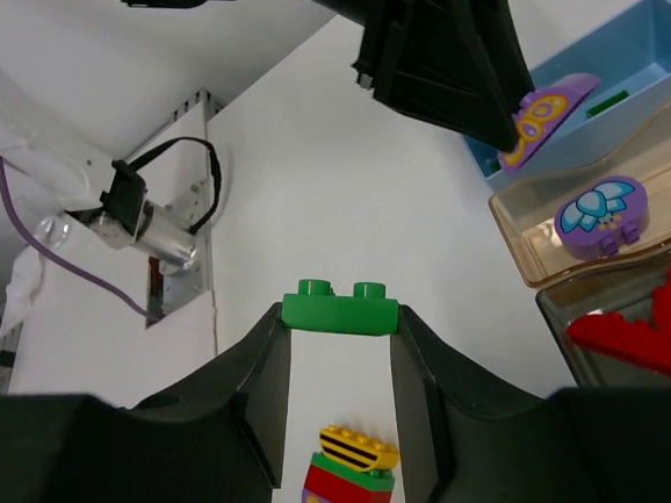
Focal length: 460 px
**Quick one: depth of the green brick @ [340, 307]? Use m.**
About 0.126 m.

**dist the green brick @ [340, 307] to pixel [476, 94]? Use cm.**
About 17.6 cm.

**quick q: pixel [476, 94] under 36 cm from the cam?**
Yes.

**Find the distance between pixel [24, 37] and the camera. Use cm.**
About 73.2 cm.

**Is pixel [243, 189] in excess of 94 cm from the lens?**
No.

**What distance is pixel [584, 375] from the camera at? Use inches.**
About 10.9 in.

